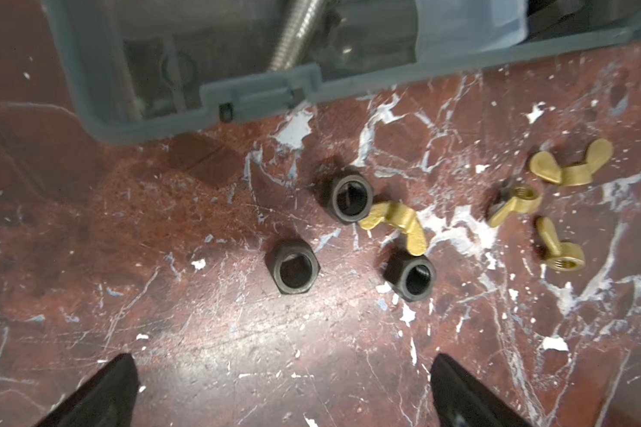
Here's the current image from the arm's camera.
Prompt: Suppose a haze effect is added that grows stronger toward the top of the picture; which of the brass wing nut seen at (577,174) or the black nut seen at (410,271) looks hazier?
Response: the brass wing nut

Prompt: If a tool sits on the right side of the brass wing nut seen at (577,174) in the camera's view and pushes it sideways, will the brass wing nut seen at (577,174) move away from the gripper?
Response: no

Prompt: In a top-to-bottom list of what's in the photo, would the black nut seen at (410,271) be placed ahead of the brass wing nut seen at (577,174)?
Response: no

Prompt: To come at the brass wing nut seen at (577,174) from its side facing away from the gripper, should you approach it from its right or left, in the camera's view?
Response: right

